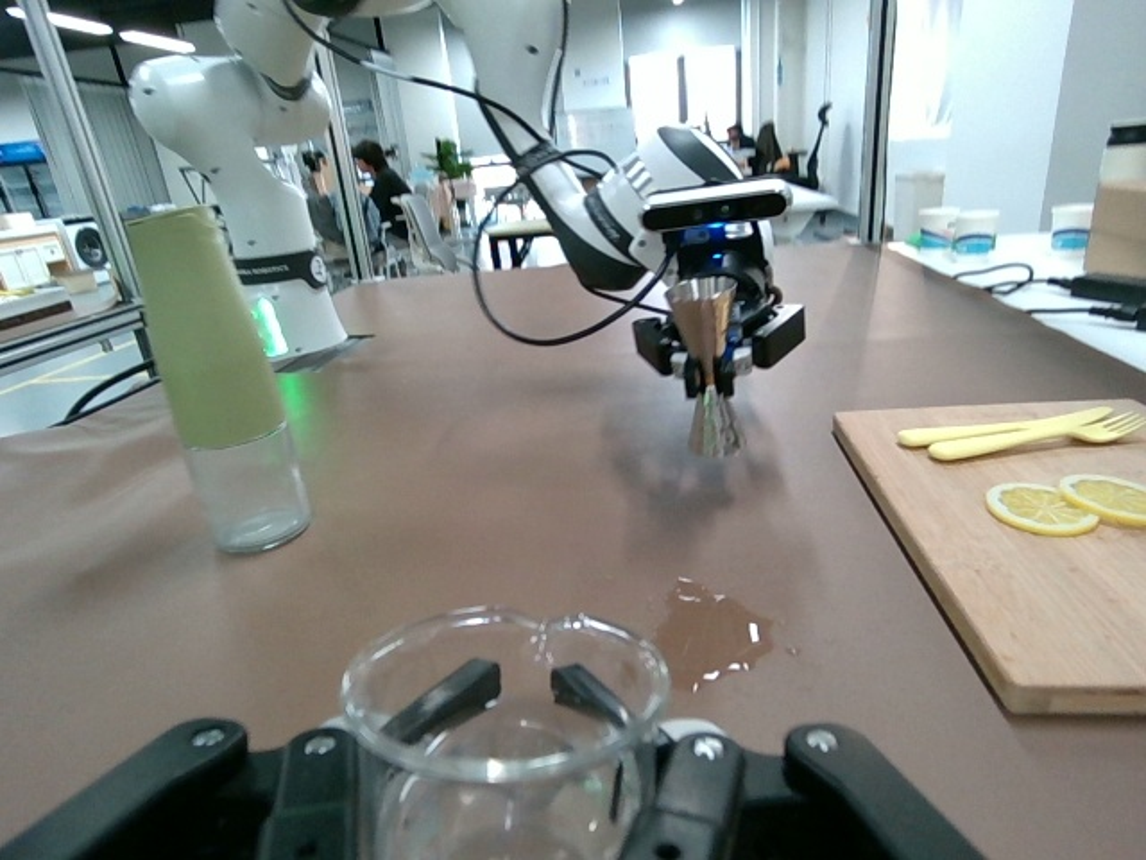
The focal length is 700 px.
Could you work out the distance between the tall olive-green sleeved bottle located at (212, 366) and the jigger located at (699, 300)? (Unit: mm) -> Approx. 315 millimetres
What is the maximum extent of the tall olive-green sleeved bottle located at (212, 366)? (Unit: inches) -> Approx. 9.2 inches
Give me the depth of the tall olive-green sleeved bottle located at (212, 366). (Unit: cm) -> Approx. 44.8 centimetres
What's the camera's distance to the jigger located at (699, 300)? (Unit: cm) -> Approx. 41.7 centimetres
